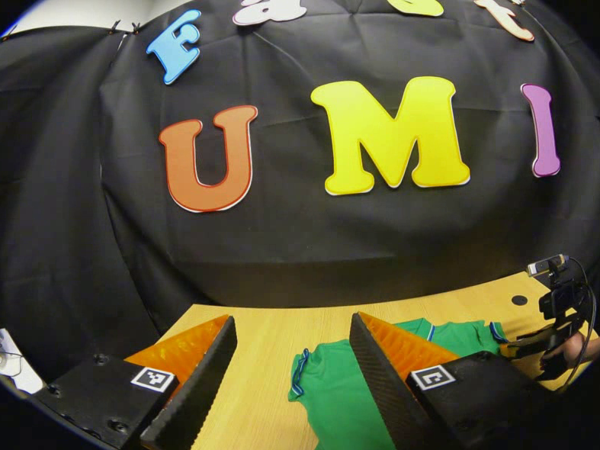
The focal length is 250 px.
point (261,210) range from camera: 22 in
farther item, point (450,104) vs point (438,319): point (438,319)
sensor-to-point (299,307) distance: 26 in
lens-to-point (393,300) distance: 24 in
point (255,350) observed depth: 19 in
